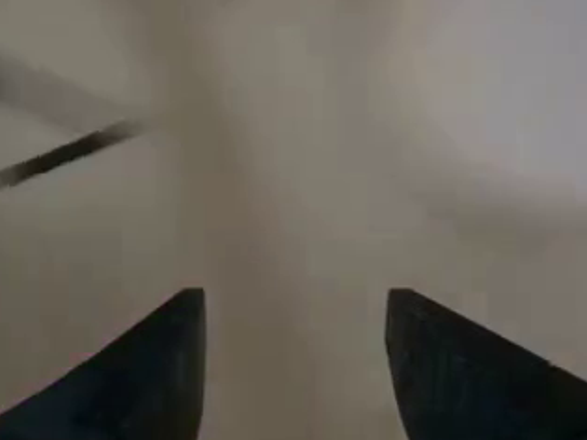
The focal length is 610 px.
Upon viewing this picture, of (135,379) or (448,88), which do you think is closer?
(135,379)

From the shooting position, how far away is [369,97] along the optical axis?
322mm

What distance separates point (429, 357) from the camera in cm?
8.9

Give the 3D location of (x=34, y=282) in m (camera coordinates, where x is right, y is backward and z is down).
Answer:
(-0.151, -0.341, 0.036)

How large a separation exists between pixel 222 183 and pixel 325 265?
0.07 m

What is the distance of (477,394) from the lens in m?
0.08

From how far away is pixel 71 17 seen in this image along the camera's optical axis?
0.35m

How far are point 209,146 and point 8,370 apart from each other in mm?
175

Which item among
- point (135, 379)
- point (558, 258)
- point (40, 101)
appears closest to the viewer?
point (135, 379)

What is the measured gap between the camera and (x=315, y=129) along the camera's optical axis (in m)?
0.33

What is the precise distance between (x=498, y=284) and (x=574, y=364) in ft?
0.17

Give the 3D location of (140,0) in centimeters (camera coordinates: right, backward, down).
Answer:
(-8.9, -34.4, -12.7)

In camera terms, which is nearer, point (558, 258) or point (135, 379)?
point (135, 379)

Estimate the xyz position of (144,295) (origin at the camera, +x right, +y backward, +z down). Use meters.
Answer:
(-0.084, -0.332, 0.042)

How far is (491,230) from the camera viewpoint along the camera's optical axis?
31.0 centimetres

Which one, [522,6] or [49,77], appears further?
[49,77]

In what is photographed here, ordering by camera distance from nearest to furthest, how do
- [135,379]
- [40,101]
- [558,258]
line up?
[135,379]
[558,258]
[40,101]

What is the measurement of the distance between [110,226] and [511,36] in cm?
23.7

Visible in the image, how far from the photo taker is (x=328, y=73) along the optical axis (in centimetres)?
32.6

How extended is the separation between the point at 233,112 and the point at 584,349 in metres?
0.21

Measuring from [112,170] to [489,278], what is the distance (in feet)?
0.69

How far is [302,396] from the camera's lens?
31.7 cm

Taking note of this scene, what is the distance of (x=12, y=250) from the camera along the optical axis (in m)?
0.34
